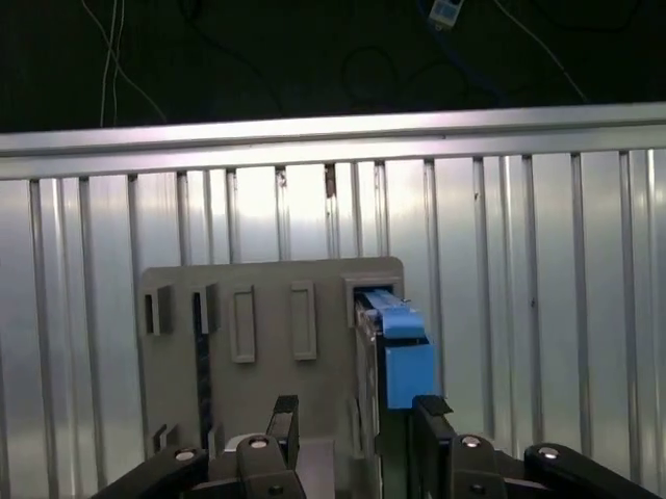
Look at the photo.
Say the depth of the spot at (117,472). approx. 33.1 cm
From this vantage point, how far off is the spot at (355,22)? approx. 114.2 cm
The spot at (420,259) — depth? approx. 33.0 cm
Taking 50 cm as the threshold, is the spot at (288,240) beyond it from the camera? no
